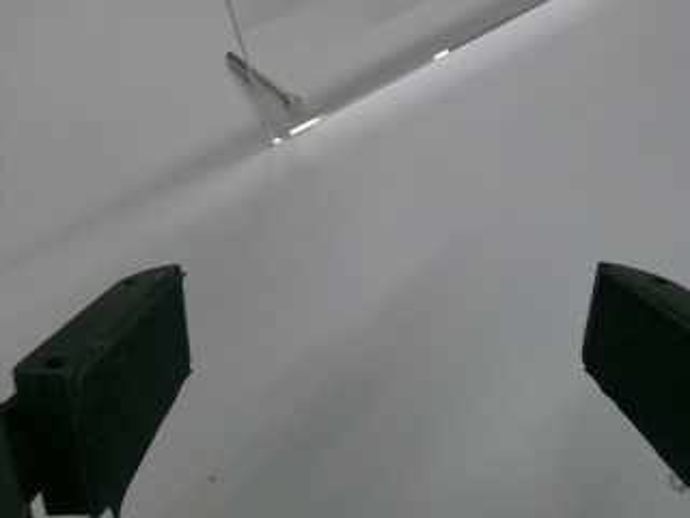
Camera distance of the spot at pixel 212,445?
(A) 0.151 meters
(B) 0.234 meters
(A)
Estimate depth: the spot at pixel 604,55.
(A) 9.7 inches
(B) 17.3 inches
(A)
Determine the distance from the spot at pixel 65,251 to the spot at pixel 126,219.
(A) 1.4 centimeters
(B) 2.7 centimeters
(B)
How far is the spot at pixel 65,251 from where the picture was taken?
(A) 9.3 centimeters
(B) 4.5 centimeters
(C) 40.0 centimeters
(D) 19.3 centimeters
(D)
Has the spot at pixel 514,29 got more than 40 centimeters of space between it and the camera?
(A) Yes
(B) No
(B)
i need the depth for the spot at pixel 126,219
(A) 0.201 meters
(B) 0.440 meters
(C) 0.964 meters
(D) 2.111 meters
(A)
